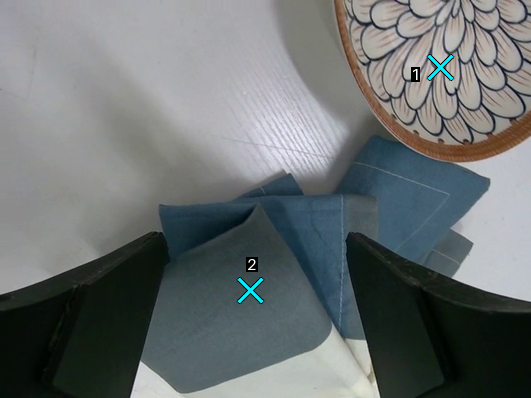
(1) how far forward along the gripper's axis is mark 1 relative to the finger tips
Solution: roughly 4.7 inches
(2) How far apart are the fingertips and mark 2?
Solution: roughly 1.0 inches
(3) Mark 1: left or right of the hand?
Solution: right
